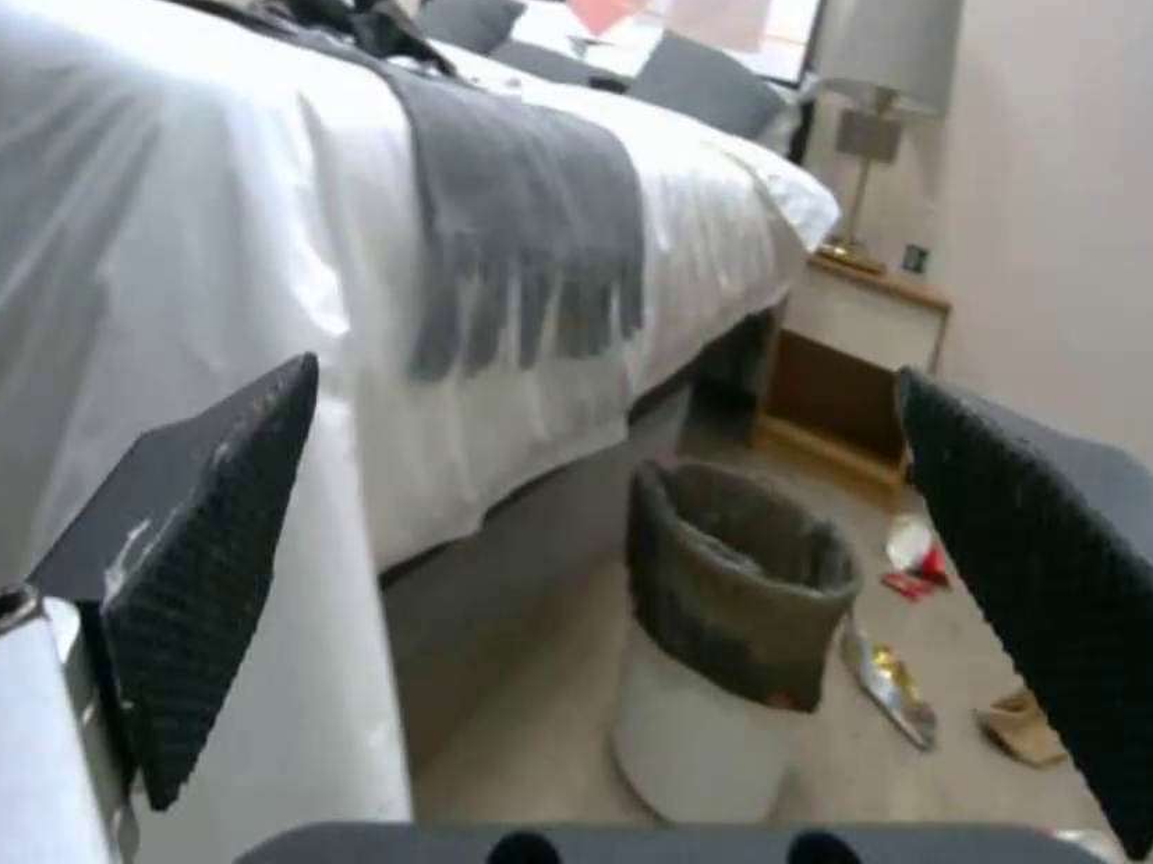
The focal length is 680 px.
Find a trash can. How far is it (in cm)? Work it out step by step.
Pixel: (746, 583)
Edge pixels: (629, 637), (826, 651)
Size in the image = √((826 - 629)² + (651 - 637)²) = 197 px
Physical size ≈ 20.2 cm
Depth = focal length · physical size / size in the image = 680 · 20.2 / 197 = 69.7 cm
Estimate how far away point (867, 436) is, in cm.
187.7
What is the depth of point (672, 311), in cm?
100.4
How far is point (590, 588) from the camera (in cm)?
109.5
